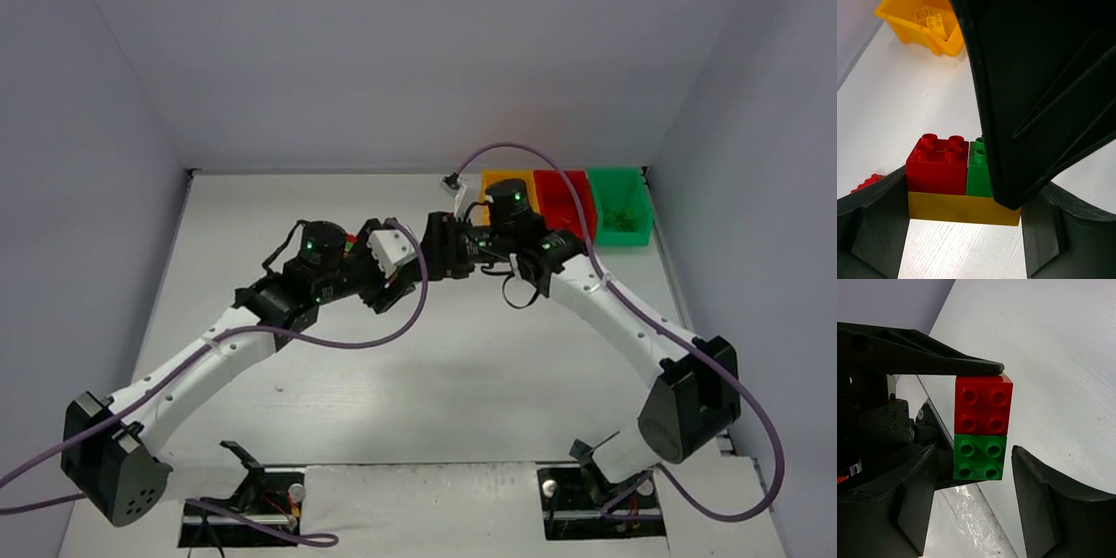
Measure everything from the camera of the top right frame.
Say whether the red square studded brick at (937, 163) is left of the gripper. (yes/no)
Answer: Yes
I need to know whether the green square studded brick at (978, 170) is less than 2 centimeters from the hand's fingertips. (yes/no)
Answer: No
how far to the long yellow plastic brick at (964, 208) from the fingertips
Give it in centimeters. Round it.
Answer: 3 centimeters in a straight line.
